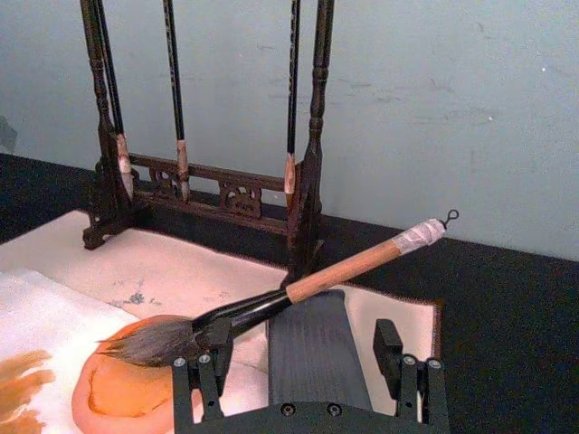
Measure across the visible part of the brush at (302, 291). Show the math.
Actual size ≈ 22.8 cm
Edges: (122, 359), (436, 241)
Size in pixels = √((436 − 122)² + (359 − 241)²) = 335 px
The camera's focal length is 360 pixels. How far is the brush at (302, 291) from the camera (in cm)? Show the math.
Distance = focal length × actual size ÷ size in pixels = 360 × 22.8 ÷ 335 = 24.5 cm
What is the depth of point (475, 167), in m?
0.423
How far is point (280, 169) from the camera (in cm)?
52.7
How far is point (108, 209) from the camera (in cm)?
43.6
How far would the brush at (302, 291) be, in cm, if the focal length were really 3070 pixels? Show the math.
Distance = focal length × actual size ÷ size in pixels = 3070 × 22.8 ÷ 335 = 208.9 cm
